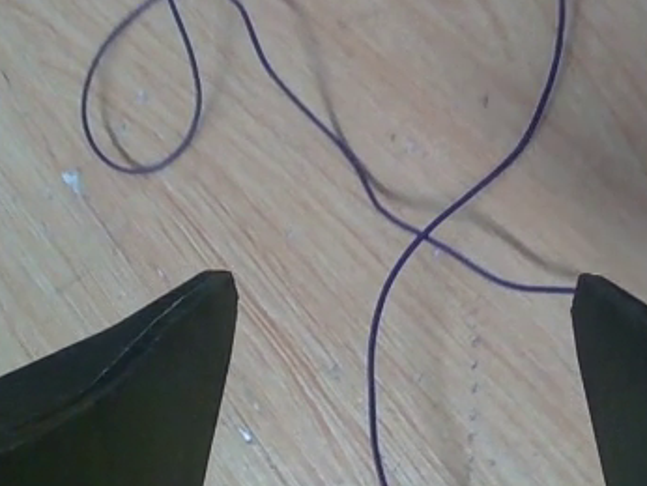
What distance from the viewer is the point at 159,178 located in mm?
269

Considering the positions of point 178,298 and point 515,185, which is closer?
point 178,298

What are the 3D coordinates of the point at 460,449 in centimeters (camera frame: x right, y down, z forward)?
(3.9, 5.8, 20.7)

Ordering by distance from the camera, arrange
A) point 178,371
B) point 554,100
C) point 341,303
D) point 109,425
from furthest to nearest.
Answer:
1. point 341,303
2. point 554,100
3. point 178,371
4. point 109,425

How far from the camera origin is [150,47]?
0.275 meters

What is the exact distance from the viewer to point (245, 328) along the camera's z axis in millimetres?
247

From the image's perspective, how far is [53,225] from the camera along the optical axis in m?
0.295

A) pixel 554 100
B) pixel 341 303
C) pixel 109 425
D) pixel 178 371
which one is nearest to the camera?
pixel 109 425

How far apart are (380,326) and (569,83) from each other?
90mm

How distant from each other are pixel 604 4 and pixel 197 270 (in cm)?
15.6

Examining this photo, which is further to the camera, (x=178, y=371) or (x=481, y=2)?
(x=481, y=2)

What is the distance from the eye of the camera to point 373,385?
0.222 metres

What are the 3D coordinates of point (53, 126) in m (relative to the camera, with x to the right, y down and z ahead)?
(-0.104, -0.046, 0.298)

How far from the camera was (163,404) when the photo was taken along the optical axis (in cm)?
11.5

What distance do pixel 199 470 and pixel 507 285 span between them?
0.104m

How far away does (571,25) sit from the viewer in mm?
196

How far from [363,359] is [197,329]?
0.102 meters

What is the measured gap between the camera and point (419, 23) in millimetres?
220

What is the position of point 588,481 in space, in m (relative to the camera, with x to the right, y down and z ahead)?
(0.070, 0.063, 0.189)

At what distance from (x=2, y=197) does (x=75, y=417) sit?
0.245 meters

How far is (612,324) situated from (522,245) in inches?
3.27

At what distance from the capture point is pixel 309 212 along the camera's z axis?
0.777ft

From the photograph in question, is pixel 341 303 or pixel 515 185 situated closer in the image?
pixel 515 185
